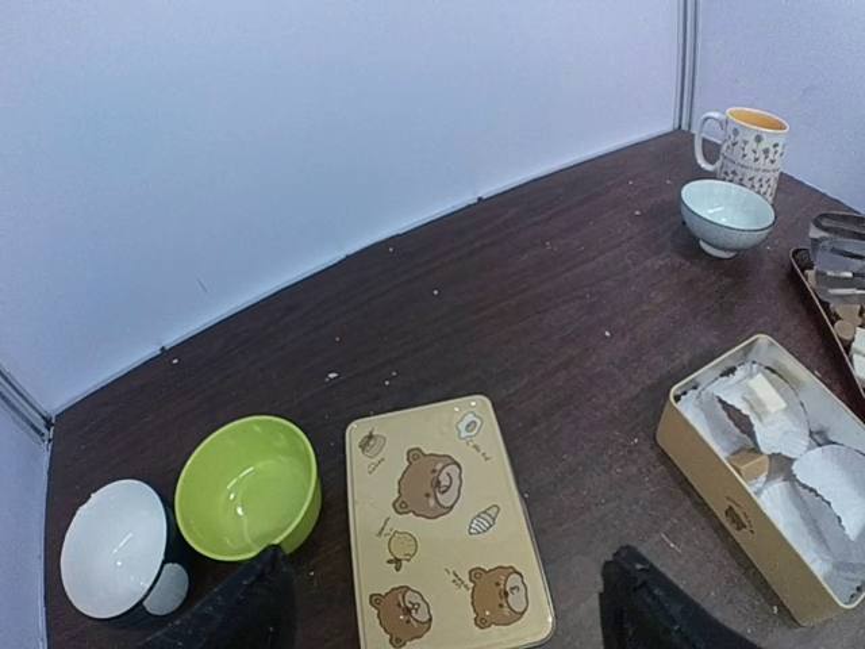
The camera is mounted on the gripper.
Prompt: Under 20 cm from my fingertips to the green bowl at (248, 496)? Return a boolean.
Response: False

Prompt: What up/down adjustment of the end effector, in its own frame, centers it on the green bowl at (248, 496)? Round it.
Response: The up/down move of the end effector in its own frame that lines it up with the green bowl at (248, 496) is 0.15 m down.

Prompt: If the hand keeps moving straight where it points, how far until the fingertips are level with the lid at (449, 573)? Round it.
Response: The approach-axis offset between the TCP and the lid at (449, 573) is 0.11 m.

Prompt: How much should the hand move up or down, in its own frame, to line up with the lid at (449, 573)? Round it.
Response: The gripper's vertical error to the lid at (449, 573), expressed in its own frame, is 0.15 m down.

